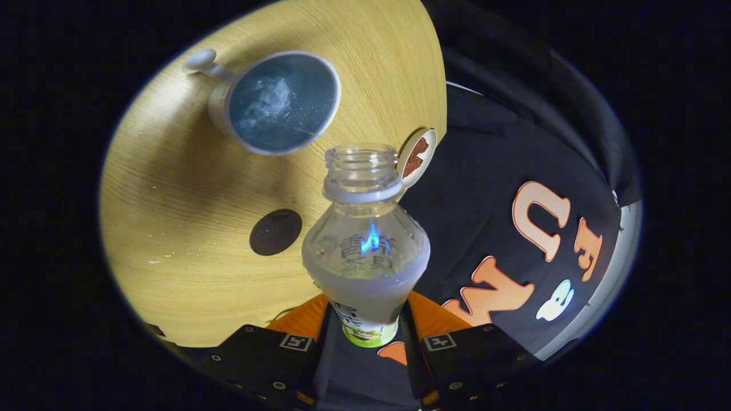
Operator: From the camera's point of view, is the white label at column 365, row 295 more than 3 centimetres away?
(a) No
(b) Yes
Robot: (b)
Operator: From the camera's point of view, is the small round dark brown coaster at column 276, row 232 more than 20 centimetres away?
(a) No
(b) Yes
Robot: (b)
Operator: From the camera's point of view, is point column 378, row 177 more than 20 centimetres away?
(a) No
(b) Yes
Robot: (a)
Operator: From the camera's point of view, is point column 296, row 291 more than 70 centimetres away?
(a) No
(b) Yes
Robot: (a)
